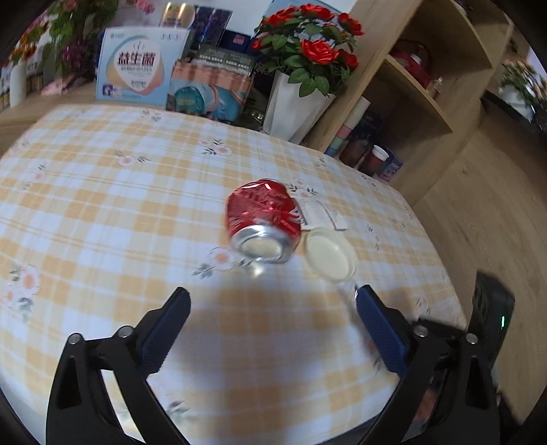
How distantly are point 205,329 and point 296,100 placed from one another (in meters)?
0.51

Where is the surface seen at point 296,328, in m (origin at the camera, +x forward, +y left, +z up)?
(0.211, -0.027, -0.111)

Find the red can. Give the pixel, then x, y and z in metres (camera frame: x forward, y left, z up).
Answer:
(263, 219), at (0.222, 0.009, 0.008)

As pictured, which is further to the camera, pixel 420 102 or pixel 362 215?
pixel 420 102

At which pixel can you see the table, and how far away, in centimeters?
(103,205), 19.8 centimeters

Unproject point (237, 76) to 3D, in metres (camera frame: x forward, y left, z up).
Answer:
(0.383, 0.079, 0.343)

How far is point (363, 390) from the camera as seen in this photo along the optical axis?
0.18 metres

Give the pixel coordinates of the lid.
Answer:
[330, 254]

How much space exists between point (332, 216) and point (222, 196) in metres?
0.19

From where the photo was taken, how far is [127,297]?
157 mm

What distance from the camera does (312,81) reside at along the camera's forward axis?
36.0 cm

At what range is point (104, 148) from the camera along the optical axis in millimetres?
252

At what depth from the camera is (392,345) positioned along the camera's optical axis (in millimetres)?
66

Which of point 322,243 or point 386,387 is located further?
point 322,243

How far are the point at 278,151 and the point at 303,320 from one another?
36.7 centimetres

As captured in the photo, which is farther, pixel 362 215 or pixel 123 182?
pixel 362 215

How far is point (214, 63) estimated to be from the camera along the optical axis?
17.63 inches

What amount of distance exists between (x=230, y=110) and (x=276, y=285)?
42.3 centimetres

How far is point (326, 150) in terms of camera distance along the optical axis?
598 mm

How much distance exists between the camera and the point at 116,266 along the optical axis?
168 mm
